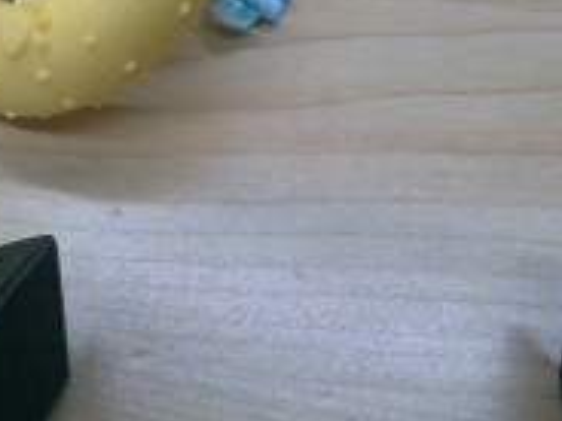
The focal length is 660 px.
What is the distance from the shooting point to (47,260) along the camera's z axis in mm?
83

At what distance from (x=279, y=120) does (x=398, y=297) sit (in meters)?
0.04

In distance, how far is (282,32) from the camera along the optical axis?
0.14 m

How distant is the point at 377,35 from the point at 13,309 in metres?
0.09

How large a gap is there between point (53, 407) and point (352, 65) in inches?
3.30

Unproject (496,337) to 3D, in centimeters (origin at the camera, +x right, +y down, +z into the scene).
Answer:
(3.4, 2.0, 10.4)

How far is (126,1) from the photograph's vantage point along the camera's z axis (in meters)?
0.10

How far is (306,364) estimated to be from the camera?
101mm

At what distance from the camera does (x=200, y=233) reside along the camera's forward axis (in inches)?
4.42

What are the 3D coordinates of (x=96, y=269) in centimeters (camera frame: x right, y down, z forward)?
(-3.1, 1.0, 10.8)

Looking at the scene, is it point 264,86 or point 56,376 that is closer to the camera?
point 56,376

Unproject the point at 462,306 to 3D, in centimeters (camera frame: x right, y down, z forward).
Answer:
(2.9, 1.6, 10.7)

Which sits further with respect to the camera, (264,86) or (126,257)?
(264,86)

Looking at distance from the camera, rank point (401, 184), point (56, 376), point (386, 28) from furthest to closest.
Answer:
1. point (386, 28)
2. point (401, 184)
3. point (56, 376)

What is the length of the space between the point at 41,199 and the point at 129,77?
0.03m

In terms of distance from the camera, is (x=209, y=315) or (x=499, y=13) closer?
(x=209, y=315)

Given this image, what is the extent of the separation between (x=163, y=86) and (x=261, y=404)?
6.5cm

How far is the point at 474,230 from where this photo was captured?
114mm

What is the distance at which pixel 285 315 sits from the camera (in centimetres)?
10.5

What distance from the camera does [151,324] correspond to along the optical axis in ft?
0.34

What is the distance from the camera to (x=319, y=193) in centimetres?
11.7

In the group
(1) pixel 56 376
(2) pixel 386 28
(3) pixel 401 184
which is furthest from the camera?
(2) pixel 386 28
